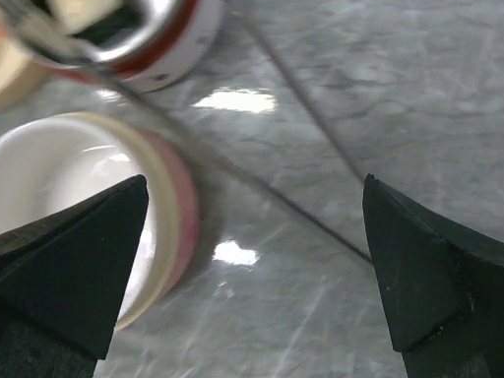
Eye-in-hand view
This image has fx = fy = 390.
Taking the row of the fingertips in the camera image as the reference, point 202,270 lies below it.
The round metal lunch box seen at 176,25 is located 93 millimeters from the end effector's fingertips.
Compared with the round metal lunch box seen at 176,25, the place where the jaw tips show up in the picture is lower.
